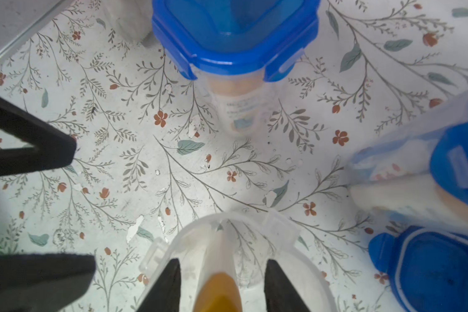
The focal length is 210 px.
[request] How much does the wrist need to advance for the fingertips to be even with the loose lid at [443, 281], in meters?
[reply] 0.061 m along the approach axis.
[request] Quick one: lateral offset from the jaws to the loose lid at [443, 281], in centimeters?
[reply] Looks like 20.2 cm to the right.
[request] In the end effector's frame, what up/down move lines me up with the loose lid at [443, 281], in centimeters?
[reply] It's 9.6 cm down in the gripper's frame.
